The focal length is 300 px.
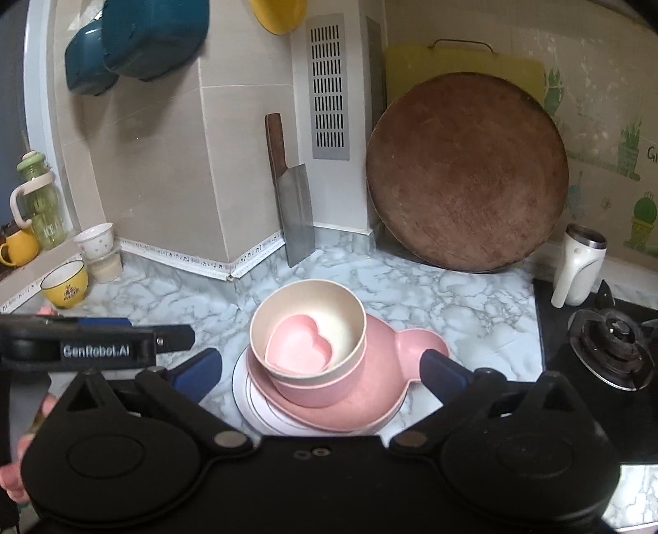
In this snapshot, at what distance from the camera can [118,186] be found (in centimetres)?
56.9

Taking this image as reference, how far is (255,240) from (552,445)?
1.790ft

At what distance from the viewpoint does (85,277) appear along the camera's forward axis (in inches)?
22.06

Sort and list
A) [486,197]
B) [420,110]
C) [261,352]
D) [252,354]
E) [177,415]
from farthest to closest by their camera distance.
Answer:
[486,197], [420,110], [252,354], [261,352], [177,415]

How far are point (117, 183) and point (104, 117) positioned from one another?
0.165 m

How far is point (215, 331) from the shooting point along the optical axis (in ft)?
1.543

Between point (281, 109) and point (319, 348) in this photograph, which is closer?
point (319, 348)

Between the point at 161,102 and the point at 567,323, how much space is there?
0.788 m

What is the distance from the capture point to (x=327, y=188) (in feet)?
2.041

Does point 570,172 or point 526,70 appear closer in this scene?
point 526,70

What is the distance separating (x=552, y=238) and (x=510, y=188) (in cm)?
22.9

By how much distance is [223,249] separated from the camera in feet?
1.601

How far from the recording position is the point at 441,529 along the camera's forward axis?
3.3cm

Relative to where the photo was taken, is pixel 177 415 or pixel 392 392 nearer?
pixel 177 415

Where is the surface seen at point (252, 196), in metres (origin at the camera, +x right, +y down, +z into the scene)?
(-0.121, -0.146, 0.514)

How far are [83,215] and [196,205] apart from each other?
45.2 centimetres

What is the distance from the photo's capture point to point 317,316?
0.336 metres

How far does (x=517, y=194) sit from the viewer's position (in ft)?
1.482

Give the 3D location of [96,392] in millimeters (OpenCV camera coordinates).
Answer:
(-63, 32, 64)

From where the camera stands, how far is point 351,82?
48.1 cm

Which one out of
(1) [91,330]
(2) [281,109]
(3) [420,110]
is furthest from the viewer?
(2) [281,109]

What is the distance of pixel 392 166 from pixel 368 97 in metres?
0.148

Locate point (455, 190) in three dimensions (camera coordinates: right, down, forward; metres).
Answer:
(0.241, -0.161, 0.498)
